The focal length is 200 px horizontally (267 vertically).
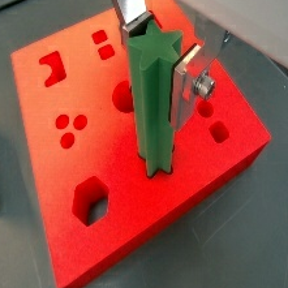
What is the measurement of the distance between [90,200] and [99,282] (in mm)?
63

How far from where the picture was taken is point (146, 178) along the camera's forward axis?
0.196 meters

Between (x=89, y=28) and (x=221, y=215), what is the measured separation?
24.6cm

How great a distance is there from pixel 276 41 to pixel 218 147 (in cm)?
14.9

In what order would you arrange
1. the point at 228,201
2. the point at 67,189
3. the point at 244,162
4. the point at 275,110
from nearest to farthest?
the point at 67,189 < the point at 244,162 < the point at 228,201 < the point at 275,110

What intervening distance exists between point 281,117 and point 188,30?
0.517 feet

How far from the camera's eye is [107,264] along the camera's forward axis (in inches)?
7.76

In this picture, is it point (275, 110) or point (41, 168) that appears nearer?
point (41, 168)

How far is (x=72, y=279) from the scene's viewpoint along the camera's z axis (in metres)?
0.166

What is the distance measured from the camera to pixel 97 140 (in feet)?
0.696

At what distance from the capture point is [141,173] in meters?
0.198

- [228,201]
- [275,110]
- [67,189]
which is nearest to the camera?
[67,189]

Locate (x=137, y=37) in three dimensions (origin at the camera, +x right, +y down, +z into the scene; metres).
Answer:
(-0.004, -0.050, 0.125)

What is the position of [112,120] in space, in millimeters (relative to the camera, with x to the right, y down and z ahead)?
(-34, -19, 221)

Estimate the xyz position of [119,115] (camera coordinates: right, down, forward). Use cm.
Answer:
(-2.7, -2.4, 22.3)

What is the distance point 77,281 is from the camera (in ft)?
0.566

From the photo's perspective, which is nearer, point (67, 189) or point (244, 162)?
point (67, 189)

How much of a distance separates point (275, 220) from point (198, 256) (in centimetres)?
9.5

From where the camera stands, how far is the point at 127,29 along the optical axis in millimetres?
129

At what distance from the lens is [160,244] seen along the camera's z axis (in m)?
0.221

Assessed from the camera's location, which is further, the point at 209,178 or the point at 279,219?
the point at 279,219

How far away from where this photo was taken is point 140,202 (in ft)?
0.616

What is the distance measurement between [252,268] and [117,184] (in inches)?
6.12
